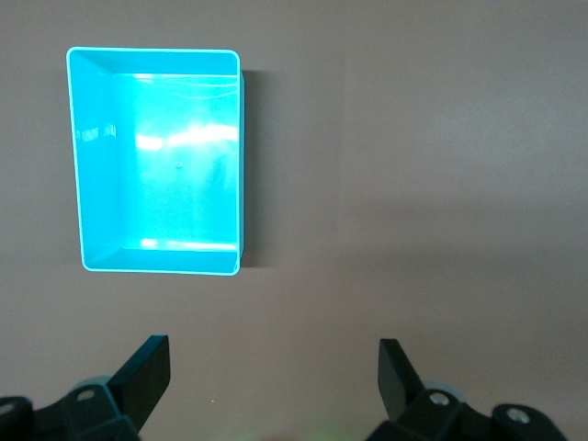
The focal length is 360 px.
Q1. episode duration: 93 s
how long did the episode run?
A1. 93 s

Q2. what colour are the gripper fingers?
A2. The gripper fingers are black.

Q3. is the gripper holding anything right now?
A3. No, the gripper isn't holding anything.

Q4. Depth to the bin seen at (156, 160), please. Measure in centimeters. Just the number.
A4. 59.9

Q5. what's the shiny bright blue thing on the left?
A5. It's an open rectangular plastic bin.

